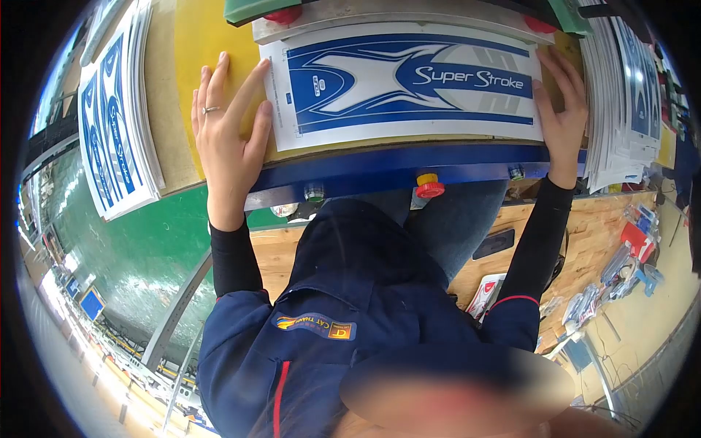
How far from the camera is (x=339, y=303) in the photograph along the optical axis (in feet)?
0.773

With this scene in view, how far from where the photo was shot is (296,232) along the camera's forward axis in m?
0.589

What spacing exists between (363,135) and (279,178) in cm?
13.6

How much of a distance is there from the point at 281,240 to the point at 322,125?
0.462 meters

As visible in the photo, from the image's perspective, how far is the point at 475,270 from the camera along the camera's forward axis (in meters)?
0.683

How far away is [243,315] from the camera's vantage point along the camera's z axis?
0.673ft

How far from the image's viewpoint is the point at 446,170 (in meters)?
0.311

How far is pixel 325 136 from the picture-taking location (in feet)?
0.686

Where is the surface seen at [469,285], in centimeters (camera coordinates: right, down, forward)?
(37.2, 22.5, 71.4)

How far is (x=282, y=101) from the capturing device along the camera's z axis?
18.8 centimetres

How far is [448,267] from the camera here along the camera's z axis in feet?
1.576

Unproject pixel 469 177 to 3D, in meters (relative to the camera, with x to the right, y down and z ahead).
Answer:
(0.165, -0.069, 0.321)

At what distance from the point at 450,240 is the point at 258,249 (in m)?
0.528

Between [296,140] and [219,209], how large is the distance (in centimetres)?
11.5

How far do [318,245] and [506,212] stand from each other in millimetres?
544

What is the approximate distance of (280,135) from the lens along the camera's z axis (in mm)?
205

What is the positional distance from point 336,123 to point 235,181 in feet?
0.386

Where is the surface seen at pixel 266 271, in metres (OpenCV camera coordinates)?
(-0.314, 0.157, 0.663)
